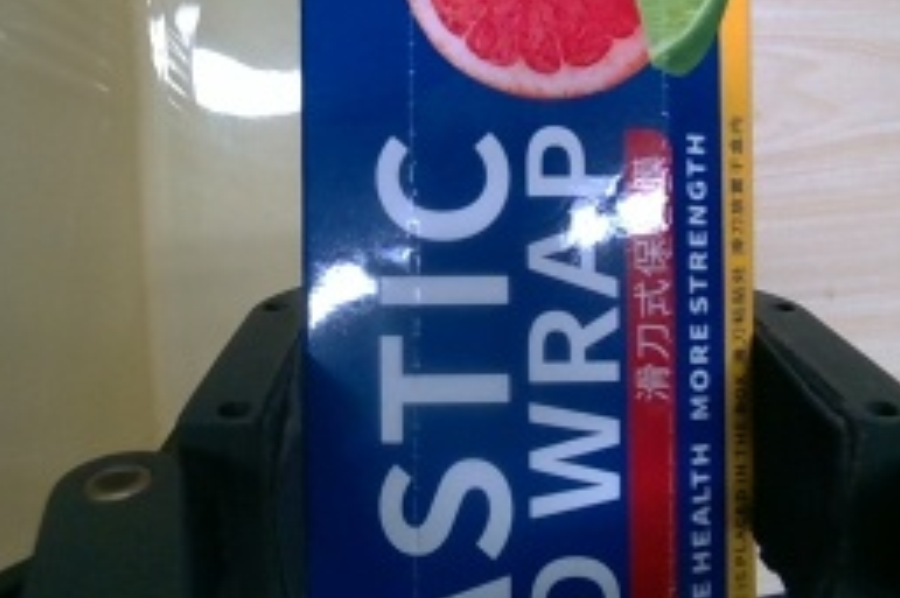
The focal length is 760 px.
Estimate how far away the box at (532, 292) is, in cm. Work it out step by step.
True size ≈ 4.9 cm
Edge pixels: (310, 294), (751, 291)
Size in the image = sqrt((751 - 310)^2 + (294 - 291)^2) = 441 px
Distance = focal length * true size / size in the image = 760 * 4.9 / 441 = 8.4 cm
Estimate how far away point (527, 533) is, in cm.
8.2
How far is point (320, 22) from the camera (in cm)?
8.3
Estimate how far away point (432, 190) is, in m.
0.083
